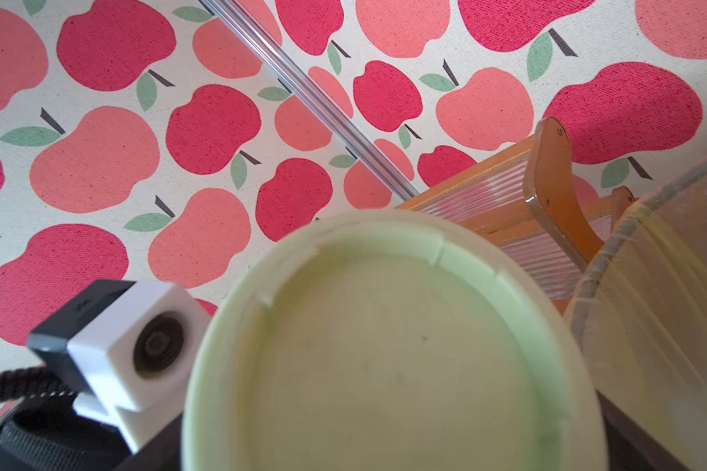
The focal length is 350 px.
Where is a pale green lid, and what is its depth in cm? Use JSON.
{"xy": [390, 397], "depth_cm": 7.3}
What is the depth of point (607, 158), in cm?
50.3
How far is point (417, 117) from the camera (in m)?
0.67
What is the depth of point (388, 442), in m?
0.07
